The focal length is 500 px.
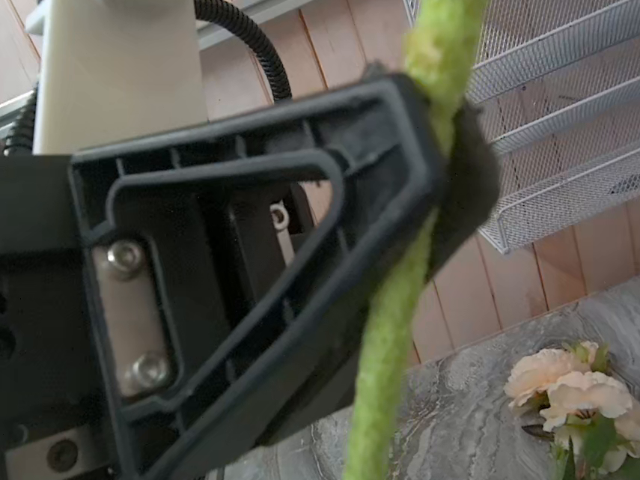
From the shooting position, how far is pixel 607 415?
1.309 ft

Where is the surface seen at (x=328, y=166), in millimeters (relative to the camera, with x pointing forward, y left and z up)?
(66, -1, 9)

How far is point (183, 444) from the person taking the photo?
88 mm

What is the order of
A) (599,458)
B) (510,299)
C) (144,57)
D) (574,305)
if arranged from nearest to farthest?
1. (144,57)
2. (599,458)
3. (574,305)
4. (510,299)

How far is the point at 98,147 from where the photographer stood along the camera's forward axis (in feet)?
0.315

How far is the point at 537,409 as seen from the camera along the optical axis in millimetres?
491

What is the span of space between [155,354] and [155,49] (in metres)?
0.079

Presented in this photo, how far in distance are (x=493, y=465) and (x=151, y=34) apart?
456mm

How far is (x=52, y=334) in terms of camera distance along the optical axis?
10.1cm

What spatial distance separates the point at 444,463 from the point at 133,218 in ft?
1.522

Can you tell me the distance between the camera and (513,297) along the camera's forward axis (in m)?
0.676

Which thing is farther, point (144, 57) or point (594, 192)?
point (594, 192)

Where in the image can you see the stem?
[382, 376]

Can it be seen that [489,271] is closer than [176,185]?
No

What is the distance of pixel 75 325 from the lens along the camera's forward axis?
0.337 ft

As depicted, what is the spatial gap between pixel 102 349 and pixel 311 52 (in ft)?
1.688

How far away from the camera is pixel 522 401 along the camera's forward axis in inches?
18.11

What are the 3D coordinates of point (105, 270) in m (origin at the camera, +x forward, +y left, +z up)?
(0.096, 0.041, -0.005)

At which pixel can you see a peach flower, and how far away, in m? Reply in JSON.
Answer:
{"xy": [576, 393], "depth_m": 0.415}
